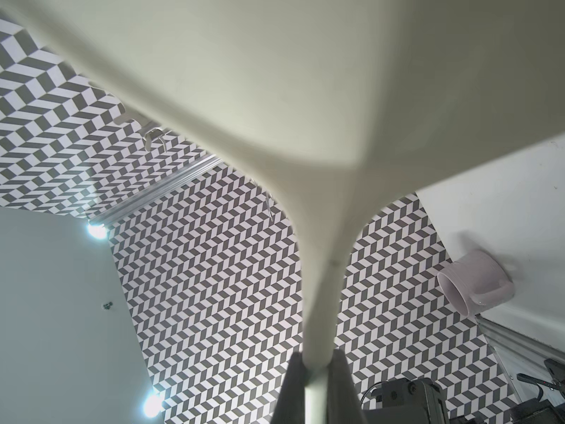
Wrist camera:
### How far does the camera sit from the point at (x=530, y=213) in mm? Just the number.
293

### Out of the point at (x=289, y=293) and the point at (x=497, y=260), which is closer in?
point at (x=497, y=260)

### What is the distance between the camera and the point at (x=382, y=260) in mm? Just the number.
628

